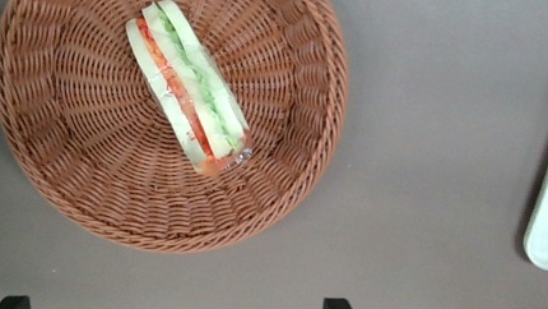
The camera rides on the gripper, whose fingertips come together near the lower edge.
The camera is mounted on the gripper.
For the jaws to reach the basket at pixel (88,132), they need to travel 107 millimetres to the left, 14 millimetres up and 309 millimetres forward.
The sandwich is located 212 millimetres from the end effector's fingertips.
